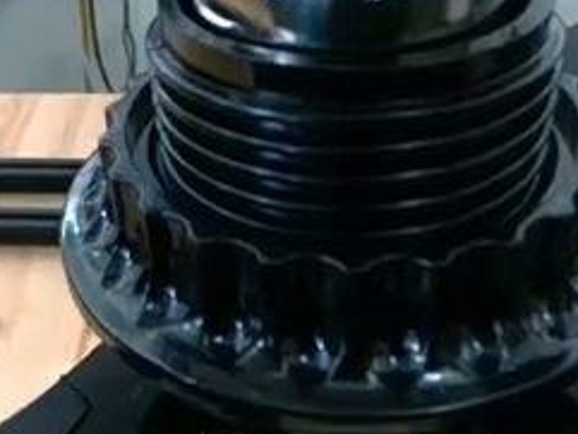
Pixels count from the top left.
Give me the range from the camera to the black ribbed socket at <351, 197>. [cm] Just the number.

6.4

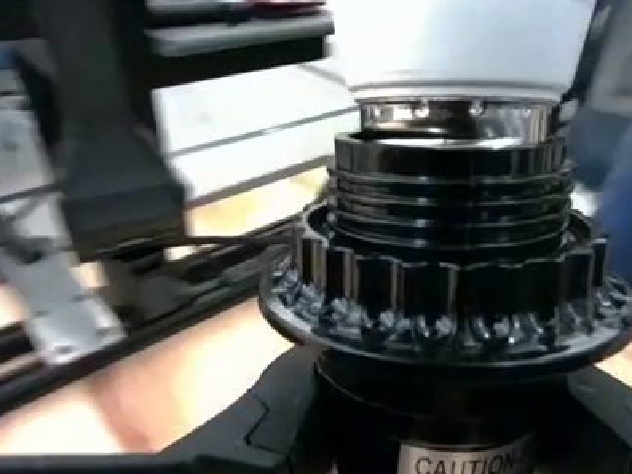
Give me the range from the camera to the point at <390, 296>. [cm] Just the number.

6.7

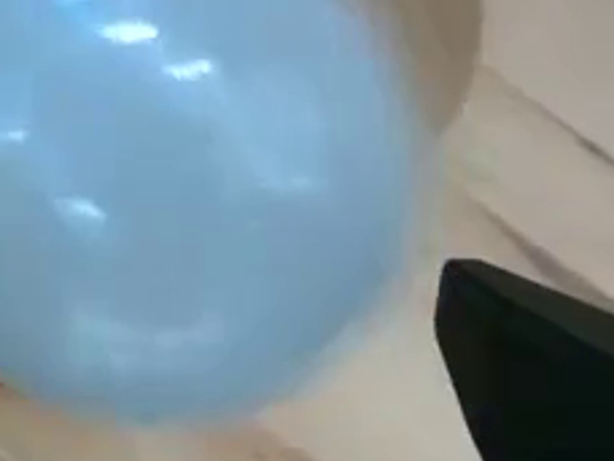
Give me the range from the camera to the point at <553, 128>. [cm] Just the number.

39.2

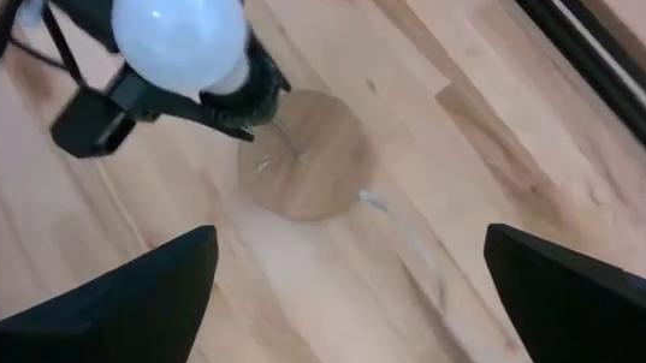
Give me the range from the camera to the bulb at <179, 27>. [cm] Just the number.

16.8

